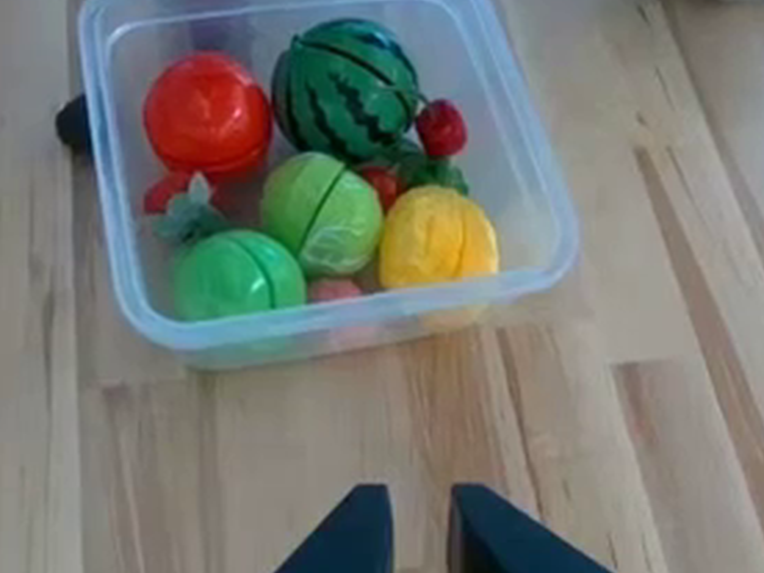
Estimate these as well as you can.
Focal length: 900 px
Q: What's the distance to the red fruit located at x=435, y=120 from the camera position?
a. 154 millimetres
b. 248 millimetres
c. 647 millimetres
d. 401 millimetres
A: d
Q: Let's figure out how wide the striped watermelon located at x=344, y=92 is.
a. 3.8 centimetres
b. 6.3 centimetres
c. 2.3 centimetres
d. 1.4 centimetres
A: b
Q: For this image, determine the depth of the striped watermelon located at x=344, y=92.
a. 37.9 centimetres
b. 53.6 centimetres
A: a
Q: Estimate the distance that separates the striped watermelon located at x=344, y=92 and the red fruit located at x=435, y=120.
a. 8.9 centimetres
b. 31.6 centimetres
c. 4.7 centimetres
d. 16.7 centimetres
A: c
